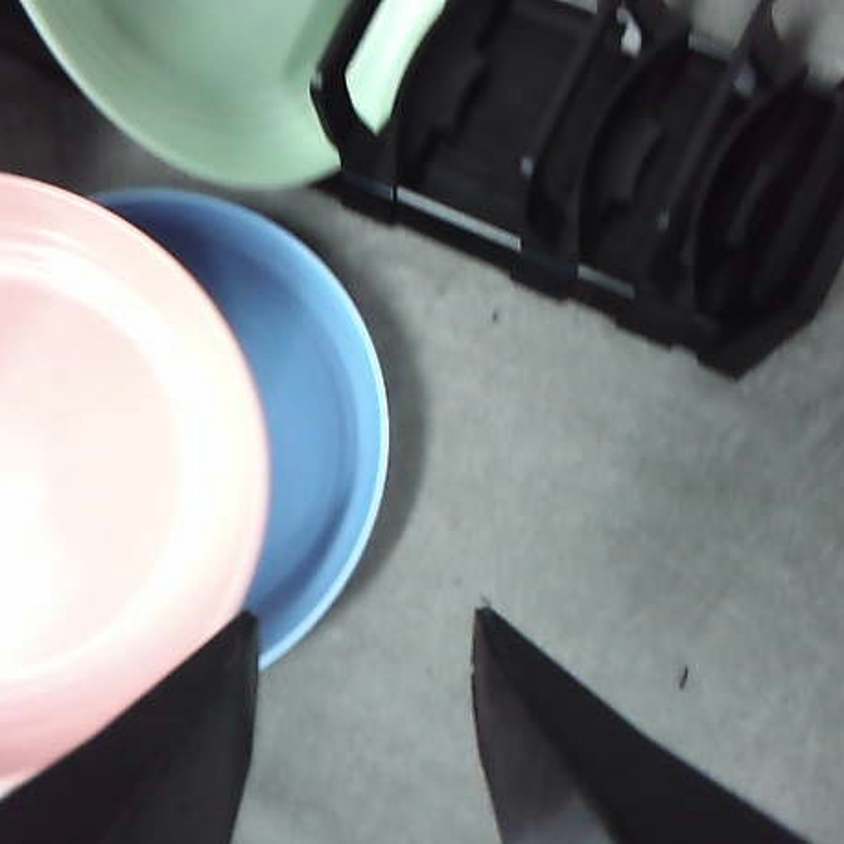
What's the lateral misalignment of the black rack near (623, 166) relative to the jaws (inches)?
From here, 4.0in right.
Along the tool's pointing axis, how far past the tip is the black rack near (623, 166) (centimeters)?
Still 24.0cm.
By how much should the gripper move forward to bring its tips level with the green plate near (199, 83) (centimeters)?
22.2cm from the fingertips.
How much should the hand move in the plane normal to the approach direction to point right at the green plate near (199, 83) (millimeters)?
Go 58mm left and 83mm up.
